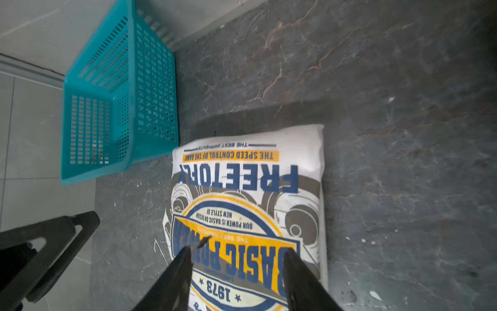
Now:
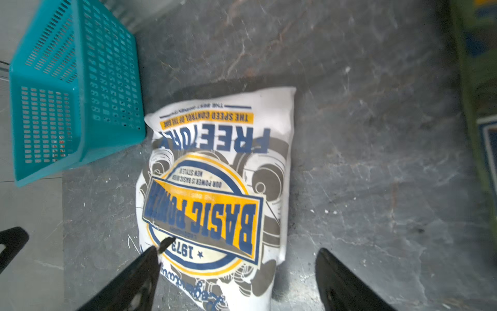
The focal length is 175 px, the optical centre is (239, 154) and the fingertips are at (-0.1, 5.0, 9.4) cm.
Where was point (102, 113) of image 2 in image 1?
[145, 126]
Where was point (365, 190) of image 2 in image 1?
[409, 223]
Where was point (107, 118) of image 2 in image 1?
[149, 130]
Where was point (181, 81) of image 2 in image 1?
[216, 99]
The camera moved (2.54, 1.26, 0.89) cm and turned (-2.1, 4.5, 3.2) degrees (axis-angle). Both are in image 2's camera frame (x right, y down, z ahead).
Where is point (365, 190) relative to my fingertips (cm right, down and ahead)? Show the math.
Same point in image 1: (409, 223)
Lens distortion: small
Corrected for the turn = (409, 223) rotated by (2.1, -4.5, -3.2) degrees = (385, 203)
Parallax in x = 385 − 365 = 20 px
Pixels from centre = 385 − 239 = 146 px
Depth = (focal length × move right − pixels from centre × move ahead) ÷ parallax = (175 × 2.54 − 146 × 0.89) ÷ 20 = (444.5 − 129.94) ÷ 20 = 314.56 ÷ 20 = 15.7 cm
Right of the camera ≈ 11.4 cm
Down from the camera ≈ 3.0 cm
From the fingertips = (right, down, depth) − fingertips = (11.4, 3.0, 15.7) − (-0.1, 5.0, 9.4) = (11.5, -2.0, 6.3) cm
Between the fingers? no
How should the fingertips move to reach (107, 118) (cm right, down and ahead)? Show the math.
Same point in image 1: (149, 130)
Lens distortion: small
Corrected for the turn = (149, 130) rotated by (2.1, -4.5, -3.2) degrees = (129, 128)
Parallax in x = 129 − 107 = 22 px
Pixels from centre = 129 − 239 = -110 px
Depth = (focal length × move right − pixels from centre × move ahead) ÷ parallax = (175 × 2.54 − (-110) × 0.89) ÷ 22 = (444.5 − (-97.9)) ÷ 22 = 542.4 ÷ 22 = 24.7 cm
Right of the camera ≈ -18.7 cm
Down from the camera ≈ -4.8 cm
From the fingertips = (right, down, depth) − fingertips = (-18.7, -4.8, 24.7) − (-0.1, 5.0, 9.4) = (-18.6, -9.8, 15.3) cm
Between the fingers? no
